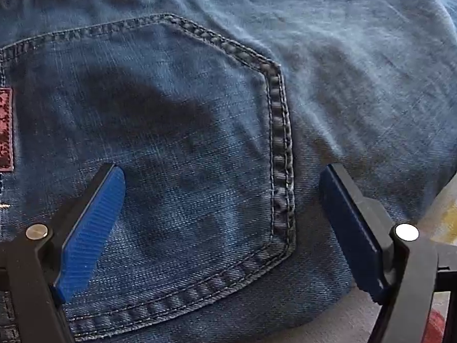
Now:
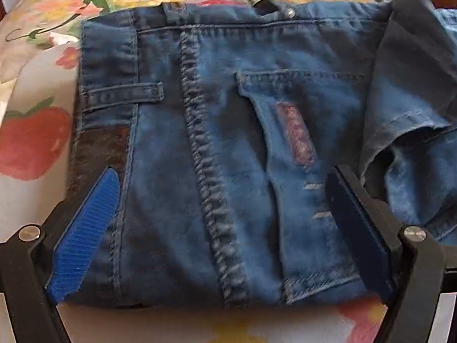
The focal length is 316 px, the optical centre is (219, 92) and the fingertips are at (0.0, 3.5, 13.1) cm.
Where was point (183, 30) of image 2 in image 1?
out of view
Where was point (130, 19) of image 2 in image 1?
out of view
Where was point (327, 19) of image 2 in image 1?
out of view
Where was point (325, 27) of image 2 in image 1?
out of view
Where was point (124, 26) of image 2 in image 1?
out of view
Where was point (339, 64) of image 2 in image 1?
[107, 14]
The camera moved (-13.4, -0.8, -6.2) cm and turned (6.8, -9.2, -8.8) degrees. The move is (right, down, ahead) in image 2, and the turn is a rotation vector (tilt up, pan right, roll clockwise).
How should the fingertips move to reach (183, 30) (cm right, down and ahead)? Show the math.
Same point in image 1: out of view, so can't triangulate
Depth ~ 23.3 cm
Right of the camera = (x - centre x) * depth / focal length = (183 - 219) * 23.3 / 316 = -2.7 cm
Down from the camera = (y - centre y) * depth / focal length = (30 - 92) * 23.3 / 316 = -4.6 cm
Offset = (right, down, depth) - fingertips = (-2.7, -4.6, 23.3) - (0.0, 3.5, 13.1) = (-2.7, -8.1, 10.2) cm
Is that point where the fingertips would close? no
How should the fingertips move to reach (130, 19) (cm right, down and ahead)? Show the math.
Same point in image 1: out of view, so can't triangulate
Depth ~ 23.0 cm
Right of the camera ~ -6.8 cm
Down from the camera ~ -5.6 cm
Offset = (right, down, depth) - fingertips = (-6.8, -5.6, 23.0) - (0.0, 3.5, 13.1) = (-6.8, -9.1, 9.9) cm
Is that point where the fingertips would close? no
